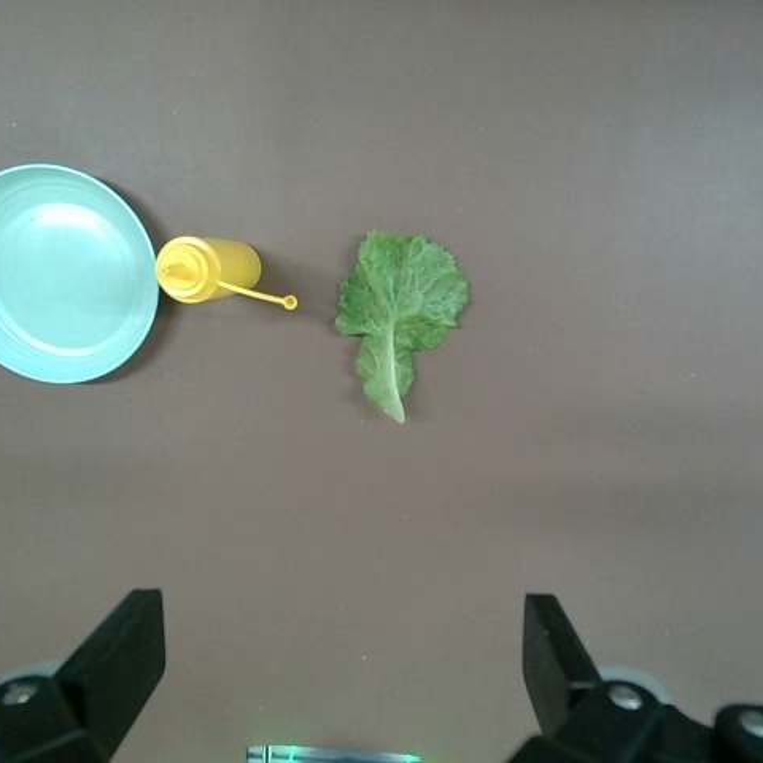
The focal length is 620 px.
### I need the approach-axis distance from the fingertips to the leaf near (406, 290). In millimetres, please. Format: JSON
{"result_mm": 416}

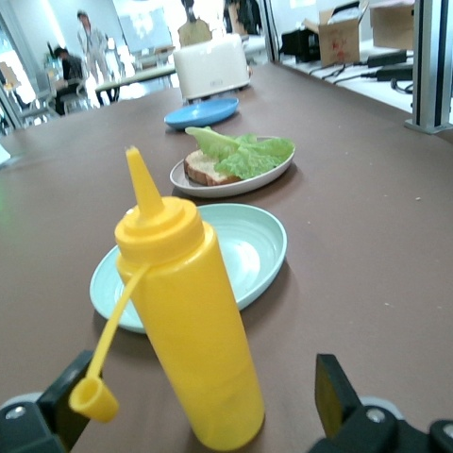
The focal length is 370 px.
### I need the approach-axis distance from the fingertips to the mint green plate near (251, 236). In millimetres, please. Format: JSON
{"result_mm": 237}

